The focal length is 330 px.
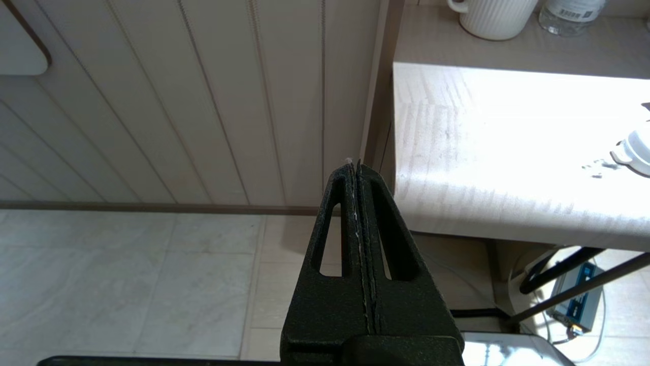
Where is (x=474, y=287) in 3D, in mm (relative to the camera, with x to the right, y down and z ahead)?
(461, 303, 991)

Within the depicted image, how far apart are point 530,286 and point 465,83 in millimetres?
797

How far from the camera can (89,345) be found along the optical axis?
922 millimetres

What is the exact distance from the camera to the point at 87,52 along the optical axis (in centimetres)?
66.3

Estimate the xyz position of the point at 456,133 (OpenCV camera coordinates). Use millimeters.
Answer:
(144, -59, 354)

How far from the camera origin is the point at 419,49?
446mm

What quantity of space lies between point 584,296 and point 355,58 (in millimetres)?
950

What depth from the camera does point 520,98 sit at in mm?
388

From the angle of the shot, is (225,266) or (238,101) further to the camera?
(225,266)

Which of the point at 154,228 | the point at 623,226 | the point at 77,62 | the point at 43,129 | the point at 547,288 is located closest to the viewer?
the point at 623,226

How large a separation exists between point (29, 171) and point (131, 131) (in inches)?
18.88

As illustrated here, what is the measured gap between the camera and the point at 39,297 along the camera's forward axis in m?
1.00

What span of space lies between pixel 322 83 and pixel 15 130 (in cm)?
84.4

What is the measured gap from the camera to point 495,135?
0.35m

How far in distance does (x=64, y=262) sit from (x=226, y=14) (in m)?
0.99

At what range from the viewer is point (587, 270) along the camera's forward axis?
954mm

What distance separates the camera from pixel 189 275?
1015 mm

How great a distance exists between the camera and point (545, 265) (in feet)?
3.25

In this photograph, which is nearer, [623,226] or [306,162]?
[623,226]

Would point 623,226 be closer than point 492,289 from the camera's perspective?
Yes

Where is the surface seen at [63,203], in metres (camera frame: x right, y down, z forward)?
(-0.921, 0.056, 1.160)

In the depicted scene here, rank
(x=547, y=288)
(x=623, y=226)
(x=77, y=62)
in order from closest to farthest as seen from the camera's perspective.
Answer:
(x=623, y=226) < (x=77, y=62) < (x=547, y=288)

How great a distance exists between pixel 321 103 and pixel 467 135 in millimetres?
431
